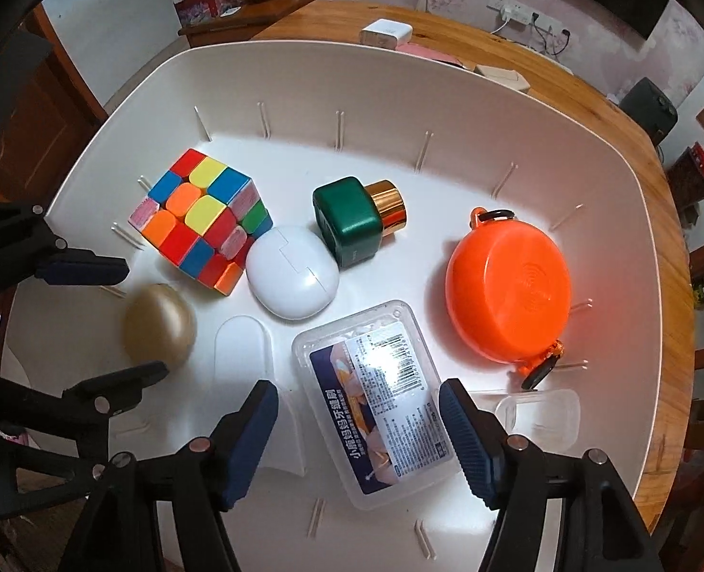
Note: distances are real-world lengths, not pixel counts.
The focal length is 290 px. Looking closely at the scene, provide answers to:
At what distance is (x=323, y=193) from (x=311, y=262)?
3.6cm

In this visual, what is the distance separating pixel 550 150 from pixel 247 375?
20.9 cm

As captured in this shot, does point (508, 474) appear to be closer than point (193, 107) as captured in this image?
Yes

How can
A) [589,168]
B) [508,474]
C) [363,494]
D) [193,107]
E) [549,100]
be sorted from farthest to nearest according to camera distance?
[549,100] → [193,107] → [589,168] → [363,494] → [508,474]

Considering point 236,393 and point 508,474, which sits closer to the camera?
point 508,474

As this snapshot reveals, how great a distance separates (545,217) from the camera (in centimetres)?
17.4

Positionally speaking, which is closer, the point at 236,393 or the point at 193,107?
the point at 236,393

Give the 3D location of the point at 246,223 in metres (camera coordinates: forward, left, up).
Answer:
(0.145, 0.055, 0.033)

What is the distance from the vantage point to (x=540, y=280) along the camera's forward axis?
123 mm

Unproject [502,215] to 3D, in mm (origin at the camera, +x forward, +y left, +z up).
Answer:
(140, -79, 39)

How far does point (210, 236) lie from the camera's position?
12.3 centimetres

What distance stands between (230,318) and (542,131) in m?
0.20

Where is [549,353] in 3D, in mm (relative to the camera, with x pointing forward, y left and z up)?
(134, -110, -36)

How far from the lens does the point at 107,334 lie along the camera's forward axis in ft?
0.50

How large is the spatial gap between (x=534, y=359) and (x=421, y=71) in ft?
0.55

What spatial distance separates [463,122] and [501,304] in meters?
0.10

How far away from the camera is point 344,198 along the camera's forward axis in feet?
0.47

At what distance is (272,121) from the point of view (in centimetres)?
18.4

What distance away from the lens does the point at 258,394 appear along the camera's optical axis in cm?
9.7

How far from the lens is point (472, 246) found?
0.13m

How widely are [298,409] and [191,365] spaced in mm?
69

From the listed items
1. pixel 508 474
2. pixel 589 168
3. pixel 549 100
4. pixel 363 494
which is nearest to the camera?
pixel 508 474

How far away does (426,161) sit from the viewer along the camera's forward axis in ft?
0.58
